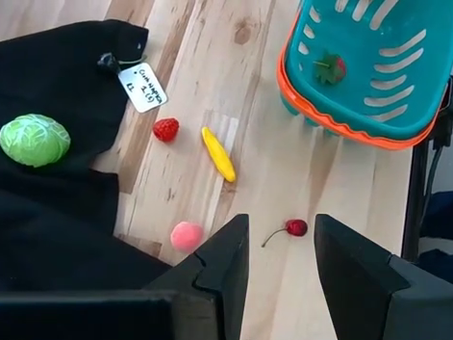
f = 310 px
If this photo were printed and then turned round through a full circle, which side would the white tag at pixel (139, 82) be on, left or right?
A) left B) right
A)
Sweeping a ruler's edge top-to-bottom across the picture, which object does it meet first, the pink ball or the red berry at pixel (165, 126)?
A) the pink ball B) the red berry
B)
